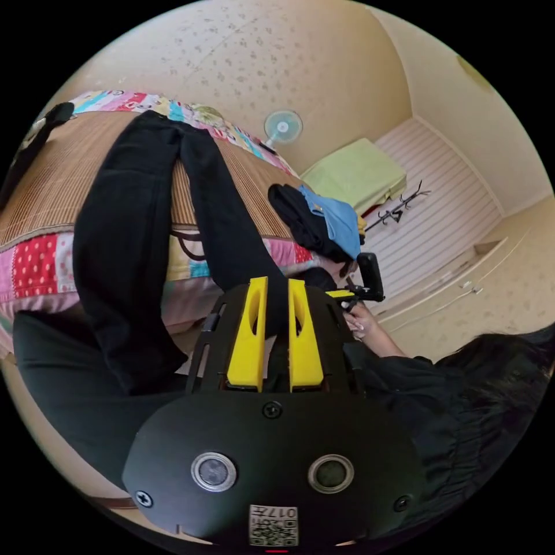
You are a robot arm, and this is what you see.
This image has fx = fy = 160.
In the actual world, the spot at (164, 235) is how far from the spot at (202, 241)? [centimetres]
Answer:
Just about 8 cm.
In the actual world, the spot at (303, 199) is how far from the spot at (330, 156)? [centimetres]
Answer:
Just about 232 cm.
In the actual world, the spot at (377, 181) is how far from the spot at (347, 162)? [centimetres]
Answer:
Just about 57 cm.
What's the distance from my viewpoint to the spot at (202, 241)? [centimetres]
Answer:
Roughly 29 cm.
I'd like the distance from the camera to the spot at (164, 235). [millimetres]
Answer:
Maybe 227 mm.
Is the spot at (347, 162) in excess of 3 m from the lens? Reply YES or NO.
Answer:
NO
